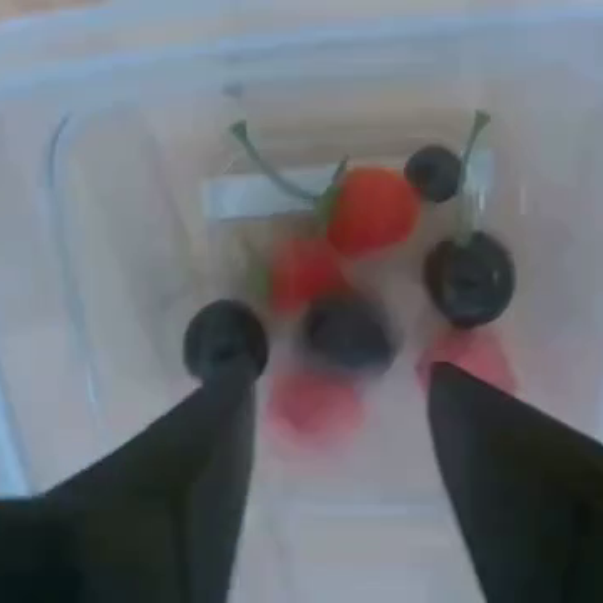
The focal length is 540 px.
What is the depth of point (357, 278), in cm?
15.3
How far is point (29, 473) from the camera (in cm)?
20.3
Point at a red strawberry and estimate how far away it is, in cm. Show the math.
Position in the image: (376, 203)
Endpoints: (355, 256), (392, 171)
Span in the image = sqrt((392 - 355)^2 + (256 - 171)^2) = 93 px
Real span ≈ 2.4 cm
Distance from the camera = focal length * real span / span in the image = 540 * 2.4 / 93 = 13.9 cm
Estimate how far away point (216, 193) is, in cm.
16.0
